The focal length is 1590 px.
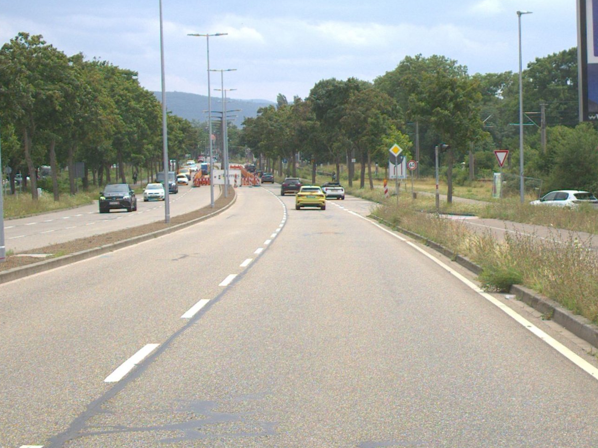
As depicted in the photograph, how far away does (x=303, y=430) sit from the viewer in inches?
384

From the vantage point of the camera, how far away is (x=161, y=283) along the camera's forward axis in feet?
76.5

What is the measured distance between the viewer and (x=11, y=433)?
31.2ft

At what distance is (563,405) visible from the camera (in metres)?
10.8

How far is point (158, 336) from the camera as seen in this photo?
50.5 feet

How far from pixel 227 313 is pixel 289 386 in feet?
20.7

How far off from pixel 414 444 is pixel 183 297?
37.0 ft

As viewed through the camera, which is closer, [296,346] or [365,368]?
[365,368]

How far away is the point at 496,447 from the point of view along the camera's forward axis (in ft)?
29.8

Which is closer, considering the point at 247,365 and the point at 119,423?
the point at 119,423

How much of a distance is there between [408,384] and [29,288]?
11453 mm

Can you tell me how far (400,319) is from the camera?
57.1 feet

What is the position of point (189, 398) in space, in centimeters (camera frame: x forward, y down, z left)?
(1103, 120, 76)

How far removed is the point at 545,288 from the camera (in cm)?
2045

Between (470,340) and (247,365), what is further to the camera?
(470,340)

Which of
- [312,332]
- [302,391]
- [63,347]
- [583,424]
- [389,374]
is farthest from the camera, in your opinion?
[312,332]

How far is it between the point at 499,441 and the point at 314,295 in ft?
38.6

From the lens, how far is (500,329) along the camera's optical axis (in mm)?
16197

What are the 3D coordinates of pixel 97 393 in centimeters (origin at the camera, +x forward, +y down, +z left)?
(1136, 120, 143)

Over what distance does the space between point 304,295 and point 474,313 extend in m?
3.47

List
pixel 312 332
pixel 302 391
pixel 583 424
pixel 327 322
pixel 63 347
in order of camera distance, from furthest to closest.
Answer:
pixel 327 322, pixel 312 332, pixel 63 347, pixel 302 391, pixel 583 424

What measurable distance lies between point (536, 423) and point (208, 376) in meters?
3.26

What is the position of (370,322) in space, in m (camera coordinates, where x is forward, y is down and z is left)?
(17.03, 1.05, -0.77)
